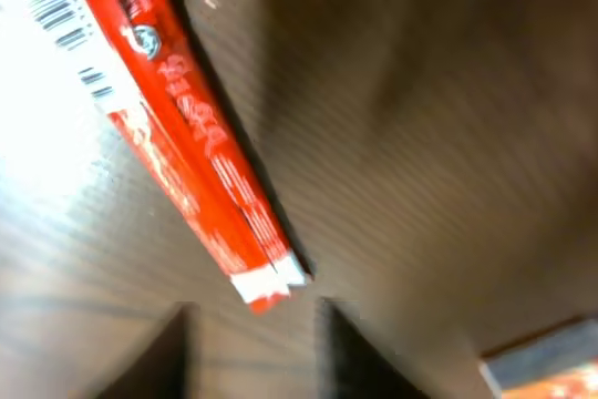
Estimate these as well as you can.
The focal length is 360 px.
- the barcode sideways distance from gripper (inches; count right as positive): -1.8
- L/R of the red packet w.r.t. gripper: left
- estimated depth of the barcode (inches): 3.3
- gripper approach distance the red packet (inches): 0.9
